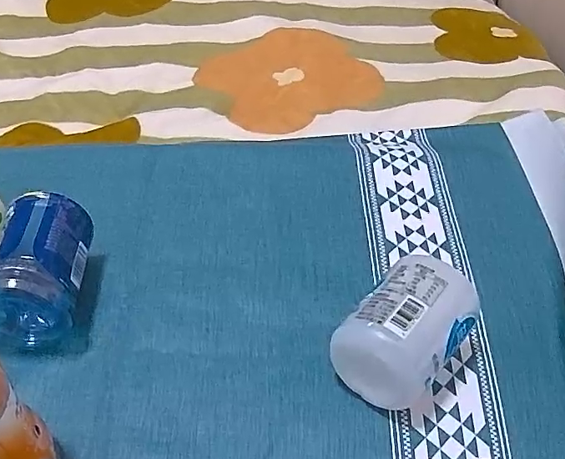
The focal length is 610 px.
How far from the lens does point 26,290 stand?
332mm

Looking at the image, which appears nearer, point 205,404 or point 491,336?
point 205,404

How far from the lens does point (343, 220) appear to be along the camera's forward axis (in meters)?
0.46

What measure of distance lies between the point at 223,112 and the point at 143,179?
1.349 ft

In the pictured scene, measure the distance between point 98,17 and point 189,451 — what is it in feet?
3.13

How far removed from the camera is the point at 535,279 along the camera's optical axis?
0.42 m

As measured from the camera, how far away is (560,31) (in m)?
1.18

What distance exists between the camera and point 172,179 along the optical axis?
1.609 feet

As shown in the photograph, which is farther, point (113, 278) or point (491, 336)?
point (113, 278)

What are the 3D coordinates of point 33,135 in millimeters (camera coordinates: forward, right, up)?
(849, -357, 145)

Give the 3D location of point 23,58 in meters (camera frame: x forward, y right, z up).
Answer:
(0.996, -0.444, 0.310)

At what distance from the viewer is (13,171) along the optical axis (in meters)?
0.50

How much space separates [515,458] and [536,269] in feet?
0.50

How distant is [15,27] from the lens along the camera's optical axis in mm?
1067

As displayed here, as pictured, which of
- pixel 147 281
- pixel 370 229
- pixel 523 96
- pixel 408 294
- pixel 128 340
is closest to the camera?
pixel 408 294

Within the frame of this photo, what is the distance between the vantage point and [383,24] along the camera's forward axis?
3.499ft

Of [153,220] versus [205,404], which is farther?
[153,220]

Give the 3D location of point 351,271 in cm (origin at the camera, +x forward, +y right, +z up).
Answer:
(42.2, 4.7, -2.8)

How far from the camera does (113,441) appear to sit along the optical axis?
0.33 metres

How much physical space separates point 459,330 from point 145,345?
18.9 cm

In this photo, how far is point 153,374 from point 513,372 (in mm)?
223

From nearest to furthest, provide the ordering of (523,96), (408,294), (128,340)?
(408,294)
(128,340)
(523,96)

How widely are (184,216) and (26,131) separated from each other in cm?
52.0
